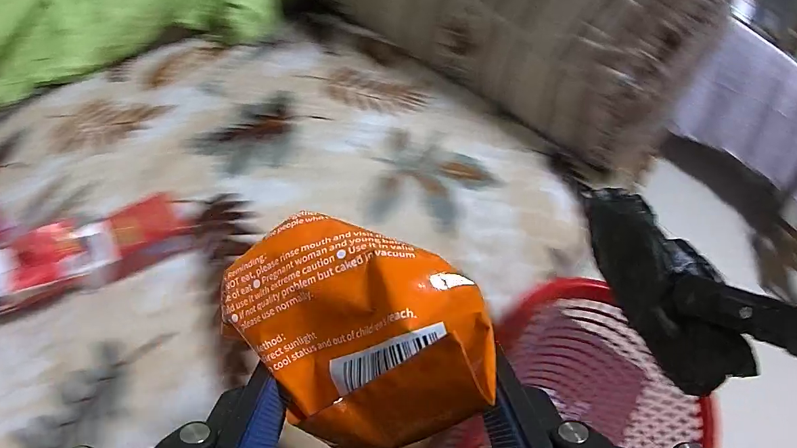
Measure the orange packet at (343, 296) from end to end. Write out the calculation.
Actual span ≈ 6.6 cm
Edges: (288, 218), (438, 431)
Apparent span = √((438 − 288)² + (431 − 218)²) = 261 px
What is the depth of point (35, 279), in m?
0.220
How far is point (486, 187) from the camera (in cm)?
40.3
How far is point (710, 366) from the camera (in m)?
0.134
